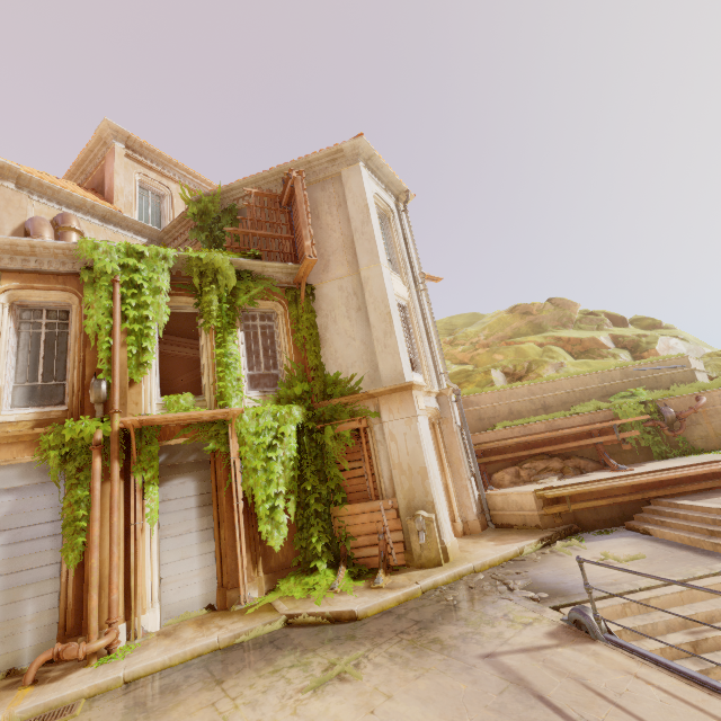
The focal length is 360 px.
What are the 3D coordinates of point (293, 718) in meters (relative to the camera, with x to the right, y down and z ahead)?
(-0.83, 4.41, 4.45)

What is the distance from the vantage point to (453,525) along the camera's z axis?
1112 centimetres

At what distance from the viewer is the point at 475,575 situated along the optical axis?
801 cm

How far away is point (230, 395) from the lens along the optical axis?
9.66 meters

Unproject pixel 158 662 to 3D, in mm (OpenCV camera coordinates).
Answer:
(-3517, 5261, 6270)

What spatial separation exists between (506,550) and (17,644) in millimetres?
10357

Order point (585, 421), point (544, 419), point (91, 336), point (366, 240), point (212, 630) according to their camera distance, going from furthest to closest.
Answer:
point (544, 419)
point (585, 421)
point (366, 240)
point (91, 336)
point (212, 630)

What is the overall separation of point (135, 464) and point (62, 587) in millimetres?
2600

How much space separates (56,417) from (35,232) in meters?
5.81

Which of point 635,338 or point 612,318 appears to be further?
point 612,318

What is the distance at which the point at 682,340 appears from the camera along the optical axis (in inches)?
861

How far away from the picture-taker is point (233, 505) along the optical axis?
891 centimetres

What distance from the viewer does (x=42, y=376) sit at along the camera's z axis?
28.2 ft

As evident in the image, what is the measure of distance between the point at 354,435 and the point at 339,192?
819 cm

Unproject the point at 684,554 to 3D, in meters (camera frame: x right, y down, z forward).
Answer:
(6.52, 3.91, 7.26)

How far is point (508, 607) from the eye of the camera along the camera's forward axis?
20.7ft

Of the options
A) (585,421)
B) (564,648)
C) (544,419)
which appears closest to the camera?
(564,648)

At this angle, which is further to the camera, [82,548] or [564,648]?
[82,548]

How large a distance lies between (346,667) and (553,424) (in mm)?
11079

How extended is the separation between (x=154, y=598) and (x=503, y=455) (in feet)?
36.3

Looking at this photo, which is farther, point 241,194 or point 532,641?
point 241,194

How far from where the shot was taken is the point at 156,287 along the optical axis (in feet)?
31.0

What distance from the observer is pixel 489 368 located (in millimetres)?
19188
